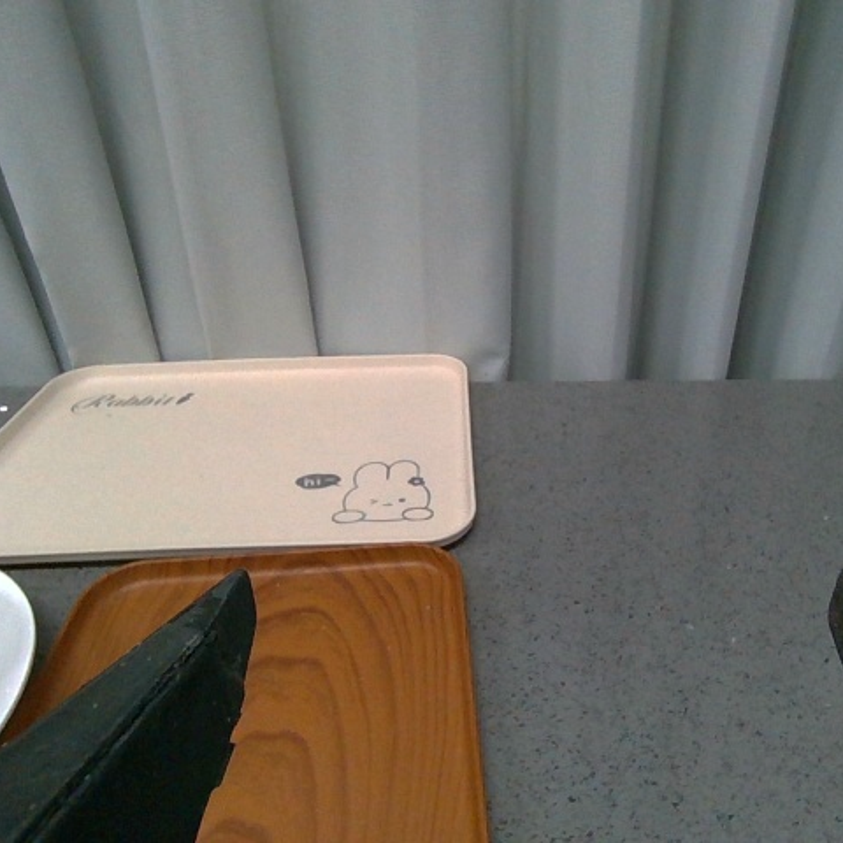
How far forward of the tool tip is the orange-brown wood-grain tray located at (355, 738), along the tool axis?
13.6 centimeters

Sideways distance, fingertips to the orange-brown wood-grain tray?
6.4 centimeters left

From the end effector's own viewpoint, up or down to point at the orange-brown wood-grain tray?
Down

